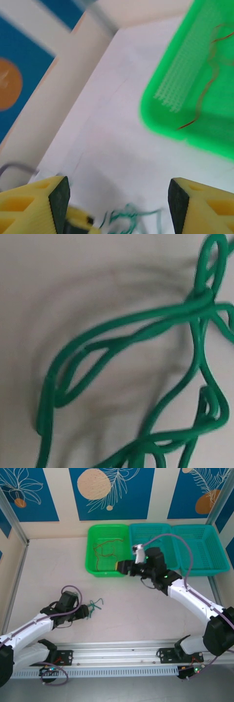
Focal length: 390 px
Figure out the depth difference between the spot at (185, 307) and the closer spot at (1, 276)
Round it.

approximately 2 centimetres

Could you work out the distance between the spot at (1, 276) and the spot at (45, 365)? Round it.

approximately 3 centimetres

What's the camera depth reading for the spot at (219, 406)? Round it.

approximately 15 centimetres

Estimate, in the real 3D scene, the distance from the spot at (37, 262) to the spot at (70, 366). Round it.

approximately 3 centimetres

